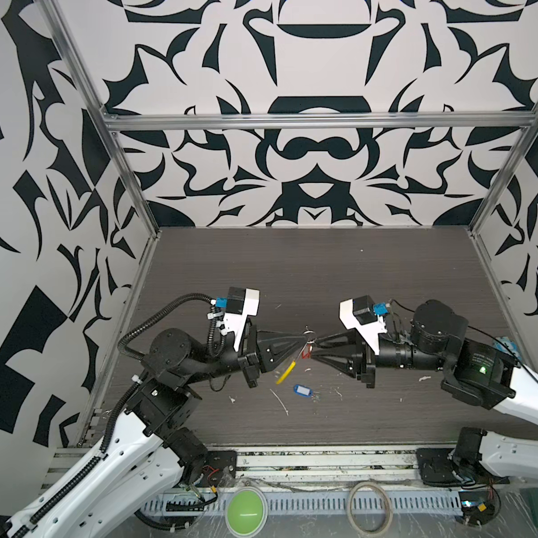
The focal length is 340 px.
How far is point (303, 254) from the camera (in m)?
1.202
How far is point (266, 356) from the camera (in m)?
0.539
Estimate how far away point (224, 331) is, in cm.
50.8
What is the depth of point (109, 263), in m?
0.998
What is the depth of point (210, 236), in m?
1.245
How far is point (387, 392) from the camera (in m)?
0.867
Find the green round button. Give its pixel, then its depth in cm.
(246, 512), 68.9 cm
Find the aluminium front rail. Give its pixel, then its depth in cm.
(287, 467), 76.2 cm
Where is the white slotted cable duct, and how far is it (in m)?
(397, 501), 0.721 m
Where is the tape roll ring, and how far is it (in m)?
(390, 510), 0.688 m
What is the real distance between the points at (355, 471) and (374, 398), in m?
0.171
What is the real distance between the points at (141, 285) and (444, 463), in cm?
98.9
